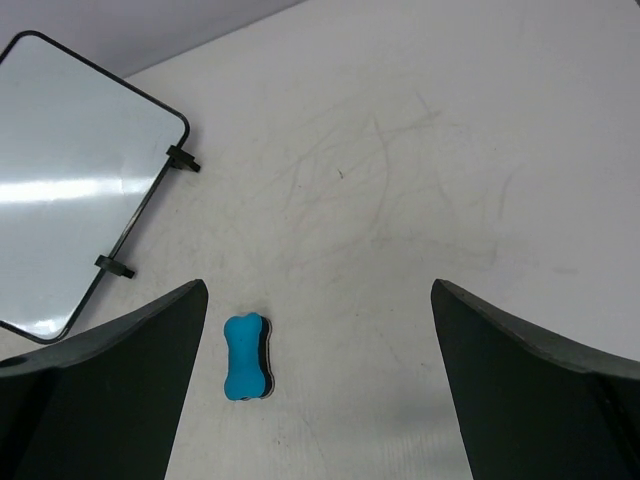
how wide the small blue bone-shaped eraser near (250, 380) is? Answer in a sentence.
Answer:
The width of the small blue bone-shaped eraser near (250, 380) is 3.4 cm.
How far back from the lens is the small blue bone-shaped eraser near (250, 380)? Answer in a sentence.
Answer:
In camera coordinates, the small blue bone-shaped eraser near (250, 380) has a depth of 32.4 cm.
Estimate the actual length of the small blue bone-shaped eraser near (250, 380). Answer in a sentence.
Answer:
The object referred to as the small blue bone-shaped eraser near (250, 380) is roughly 6.8 cm long.
